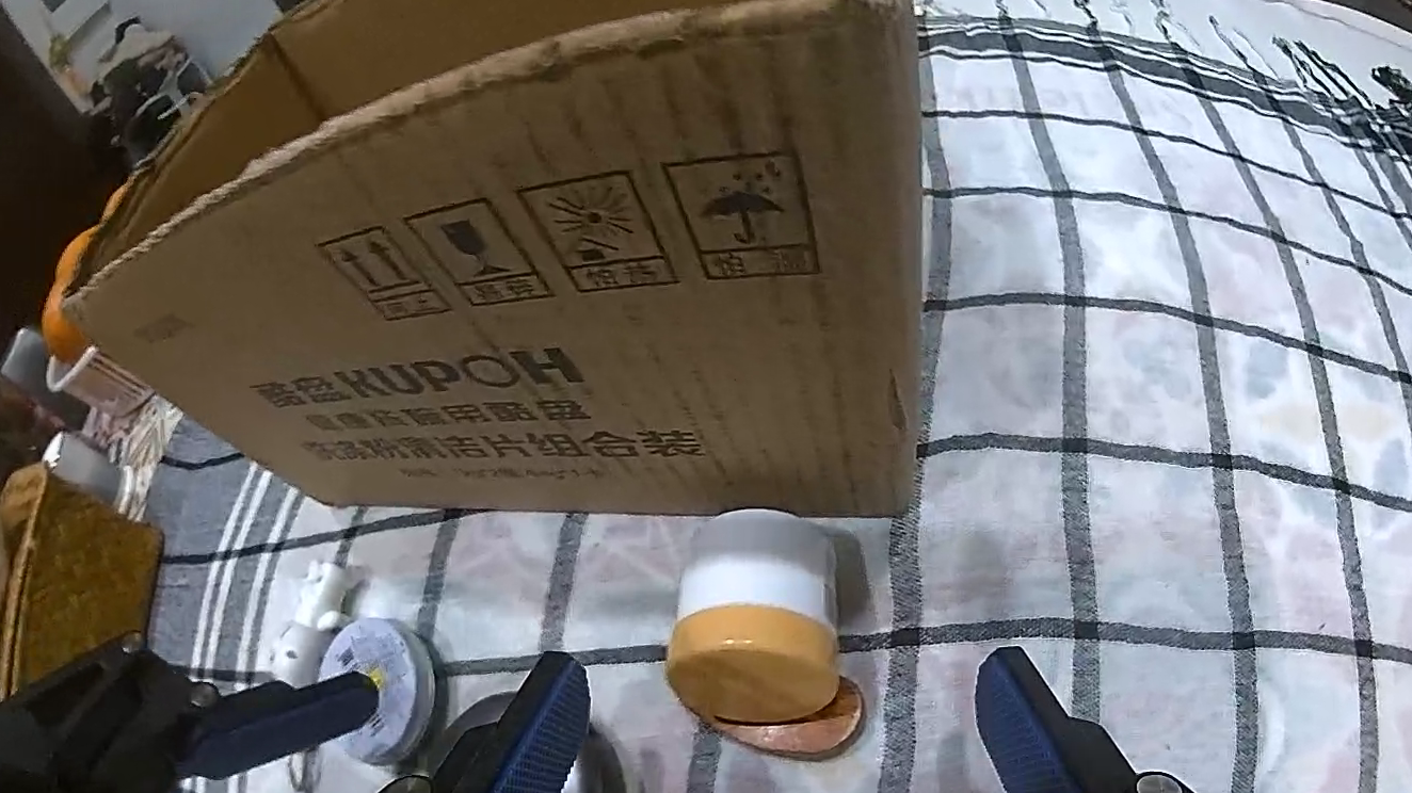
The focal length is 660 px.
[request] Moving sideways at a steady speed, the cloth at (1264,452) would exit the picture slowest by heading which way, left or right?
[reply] left
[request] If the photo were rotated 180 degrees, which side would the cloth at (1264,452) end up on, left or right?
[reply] left
